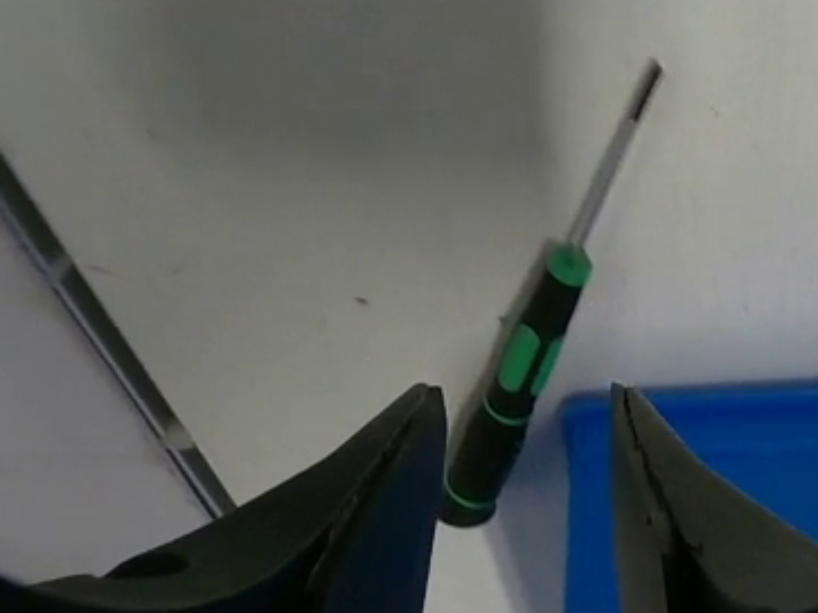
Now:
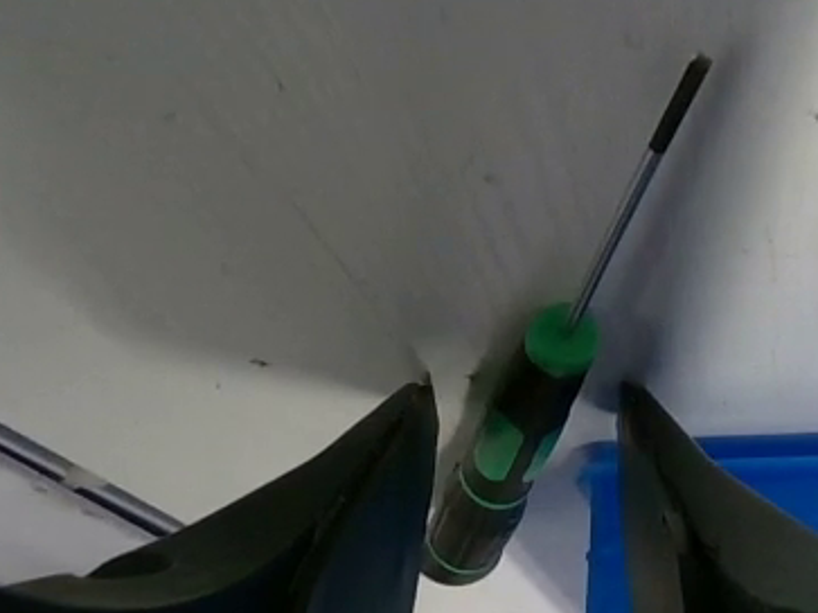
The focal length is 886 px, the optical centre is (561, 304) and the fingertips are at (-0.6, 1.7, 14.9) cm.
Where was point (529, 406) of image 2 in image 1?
[544, 316]
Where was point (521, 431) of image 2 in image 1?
[538, 336]
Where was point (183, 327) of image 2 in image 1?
[323, 265]
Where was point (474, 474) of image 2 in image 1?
[496, 391]
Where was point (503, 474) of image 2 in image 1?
[519, 383]
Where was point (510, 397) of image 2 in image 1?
[532, 310]
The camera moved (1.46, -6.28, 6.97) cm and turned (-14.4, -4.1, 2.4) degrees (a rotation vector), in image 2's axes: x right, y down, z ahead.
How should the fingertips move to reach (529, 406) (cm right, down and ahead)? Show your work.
Same point in image 1: (544, 316)
Lens distortion: small
Corrected for the turn = (544, 316) rotated by (14.4, 4.1, -2.4) degrees = (604, 88)
Disparity in y = 88 - 406 = -318 px
Pixels from centre = 88 - 304 = -216 px
Depth = (focal length × move down - pixels from centre × move ahead) / disparity = (886 × (-6.28) - (-216) × 6.97) / (-318) = (-5564.08 - (-1505.52)) / (-318) = -4058.56 / (-318) = 12.8 cm
Right of the camera = (x - centre x) × depth / focal length = (529 - 561) × 12.8 / 886 = -0.5 cm
Down from the camera = (y - centre y) × depth / focal length = (406 - 304) × 12.8 / 886 = 1.5 cm
Offset = (right, down, depth) - fingertips = (-0.5, 1.5, 12.8) - (-0.6, 1.7, 14.9) = (0.1, -0.2, -2.1) cm
Would closing now pinch that exact spot? no
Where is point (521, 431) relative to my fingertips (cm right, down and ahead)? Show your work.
Same point in image 1: (538, 336)
Lens distortion: small
Corrected for the turn = (538, 336) rotated by (14.4, 4.1, -2.4) degrees = (599, 110)
Disparity in y = 110 - 431 = -321 px
Pixels from centre = 110 - 304 = -194 px
Depth = (focal length × move down - pixels from centre × move ahead) / disparity = (886 × (-6.28) - (-194) × 6.97) / (-321) = (-5564.08 - (-1352.18)) / (-321) = -4211.9 / (-321) = 13.1 cm
Right of the camera = (x - centre x) × depth / focal length = (521 - 561) × 13.1 / 886 = -0.6 cm
Down from the camera = (y - centre y) × depth / focal length = (431 - 304) × 13.1 / 886 = 1.9 cm
Offset = (right, down, depth) - fingertips = (-0.6, 1.9, 13.1) - (-0.6, 1.7, 14.9) = (0.0, 0.2, -1.8) cm
Would closing now pinch that exact spot? maybe
